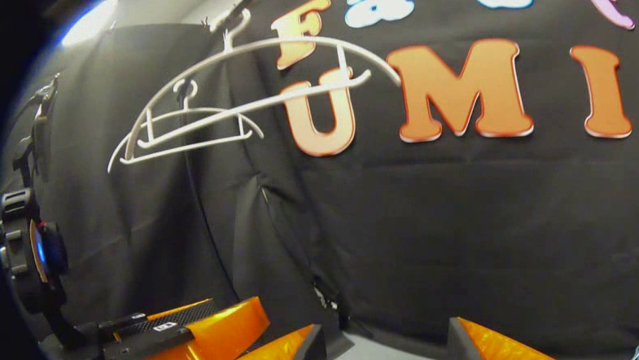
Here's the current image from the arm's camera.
<question>Is the spot at x=444, y=248 less than 500 mm away from where the picture was taken? True or false?</question>
<answer>false</answer>
<question>Check if the spot at x=275, y=155 is closer to camera than the spot at x=417, y=186. True or false?</question>
<answer>false</answer>
<question>How far is the spot at x=289, y=290 from the spot at x=275, y=155? (in millimetres)</question>
<answer>690 mm</answer>
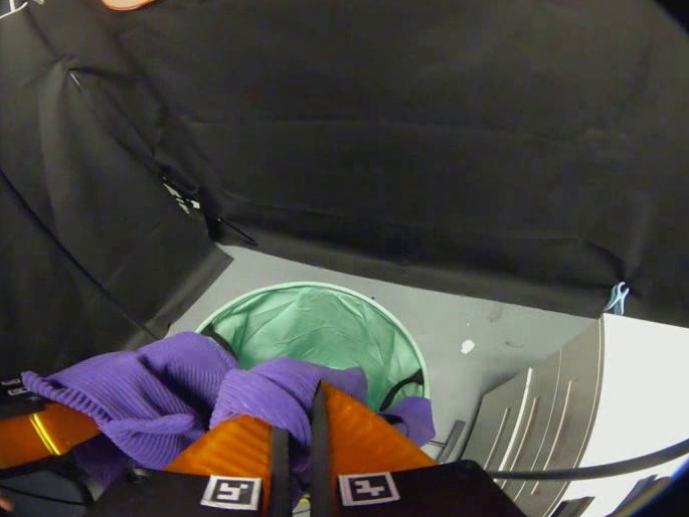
<question>Is the spot at x=280, y=275 less than 2000 mm away from where the picture was taken? True or false?</question>
<answer>true</answer>
<question>Check if the spot at x=328, y=463 is closer to camera than the spot at x=159, y=259. True or false?</question>
<answer>true</answer>
<question>How far is the spot at x=218, y=455 from the spot at x=328, y=463? (in millimetres)</question>
<answer>34 mm</answer>
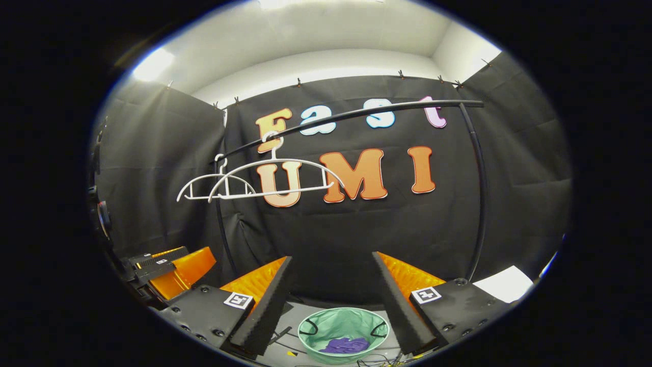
<question>Is the black rail at x=356, y=113 less than 800 mm away from where the picture was taken? True or false?</question>
<answer>true</answer>
<question>How far is the black rail at x=356, y=113 from the spot at x=342, y=148? (in millimetres)</question>
<answer>602 mm</answer>
